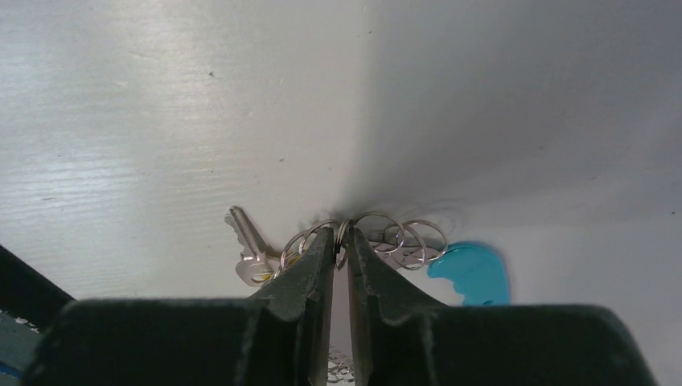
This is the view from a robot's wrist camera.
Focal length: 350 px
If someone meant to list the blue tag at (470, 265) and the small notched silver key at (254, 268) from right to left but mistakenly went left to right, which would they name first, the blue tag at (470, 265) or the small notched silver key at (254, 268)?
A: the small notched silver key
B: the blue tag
A
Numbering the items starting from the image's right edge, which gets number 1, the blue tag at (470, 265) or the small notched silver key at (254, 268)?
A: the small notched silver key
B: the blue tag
B
